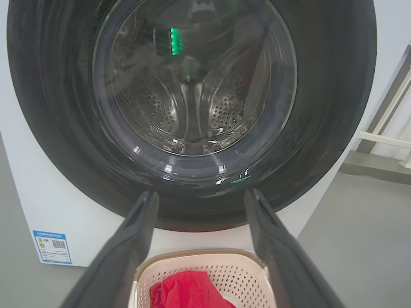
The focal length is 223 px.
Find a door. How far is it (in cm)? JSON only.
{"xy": [321, 115], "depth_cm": 32.3}
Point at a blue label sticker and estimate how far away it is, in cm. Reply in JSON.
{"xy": [52, 247], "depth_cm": 48.5}
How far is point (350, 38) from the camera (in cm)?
26.8
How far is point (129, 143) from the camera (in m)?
0.382
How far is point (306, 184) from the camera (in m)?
0.373
